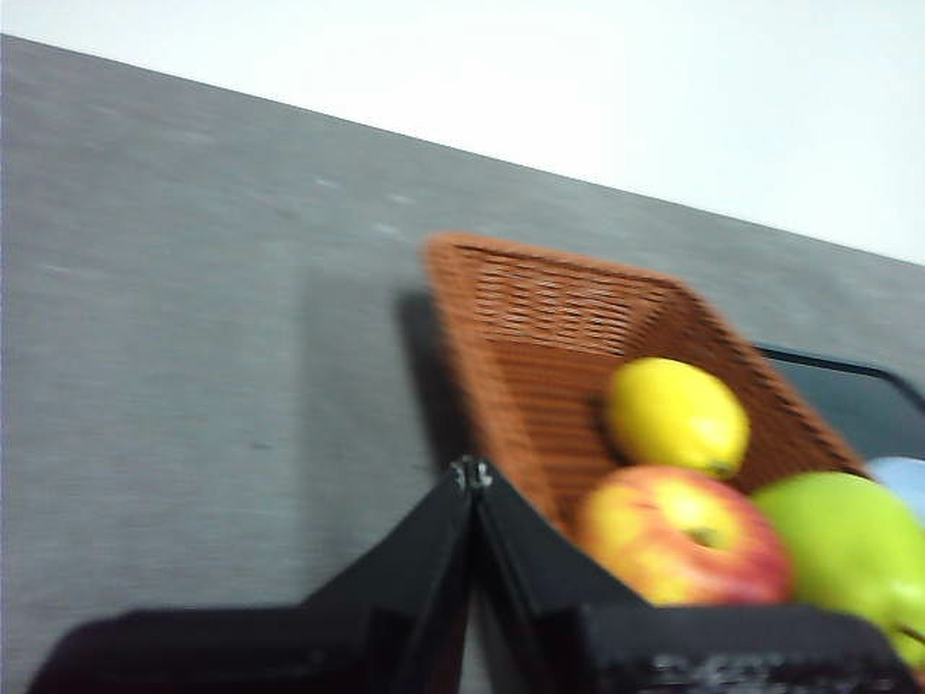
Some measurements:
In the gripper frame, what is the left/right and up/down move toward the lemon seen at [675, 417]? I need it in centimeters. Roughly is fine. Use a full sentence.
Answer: In the gripper's own frame, pointing the fingers straight at the lemon seen at [675, 417] calls for a shift of 10 cm to the right and 7 cm down.
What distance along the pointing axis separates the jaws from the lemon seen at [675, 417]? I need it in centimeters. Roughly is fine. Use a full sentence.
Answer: The lemon seen at [675, 417] lies ahead of the gripper tips, along the gripper axis, by 16 cm.
